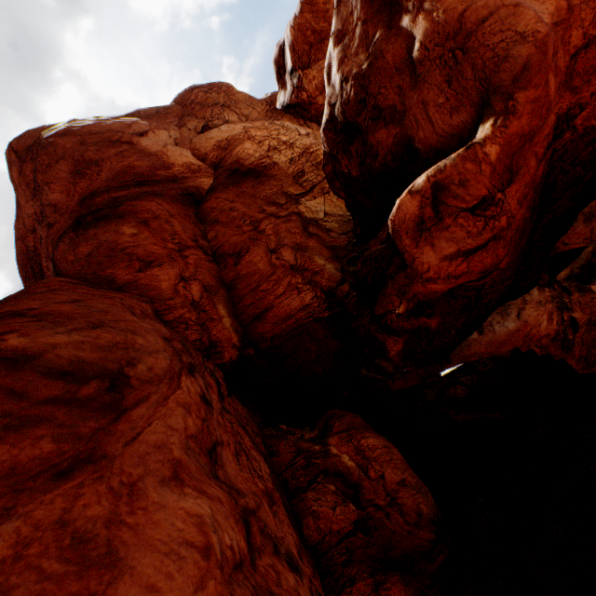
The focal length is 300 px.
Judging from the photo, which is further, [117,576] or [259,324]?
[259,324]

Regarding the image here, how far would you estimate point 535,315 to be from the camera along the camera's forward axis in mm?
12078

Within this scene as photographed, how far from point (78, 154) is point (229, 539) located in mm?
19918

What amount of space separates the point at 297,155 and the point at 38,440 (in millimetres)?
18200

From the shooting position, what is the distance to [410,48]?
27.5ft

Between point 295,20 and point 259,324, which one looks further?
point 295,20

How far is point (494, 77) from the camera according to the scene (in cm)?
692

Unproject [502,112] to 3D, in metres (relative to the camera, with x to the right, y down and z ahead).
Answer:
(4.77, -4.33, 6.95)

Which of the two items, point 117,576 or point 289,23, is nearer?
point 117,576

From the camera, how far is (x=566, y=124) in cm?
867

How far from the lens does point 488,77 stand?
23.1 ft

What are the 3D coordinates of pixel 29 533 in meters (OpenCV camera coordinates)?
(-5.25, 4.60, 5.82)

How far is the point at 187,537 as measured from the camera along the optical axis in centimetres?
665

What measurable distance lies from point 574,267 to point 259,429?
688 inches

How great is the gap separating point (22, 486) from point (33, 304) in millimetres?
6585

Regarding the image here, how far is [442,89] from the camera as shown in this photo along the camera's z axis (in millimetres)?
7918

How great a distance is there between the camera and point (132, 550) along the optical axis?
6.06 metres

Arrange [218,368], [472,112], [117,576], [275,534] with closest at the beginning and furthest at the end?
1. [117,576]
2. [472,112]
3. [275,534]
4. [218,368]

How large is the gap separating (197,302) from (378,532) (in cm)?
1185

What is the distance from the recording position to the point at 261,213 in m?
16.3

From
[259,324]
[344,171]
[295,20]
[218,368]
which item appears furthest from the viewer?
[295,20]

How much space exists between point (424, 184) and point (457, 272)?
9.02 ft

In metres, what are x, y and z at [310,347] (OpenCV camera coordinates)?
(0.66, 2.63, 15.74)
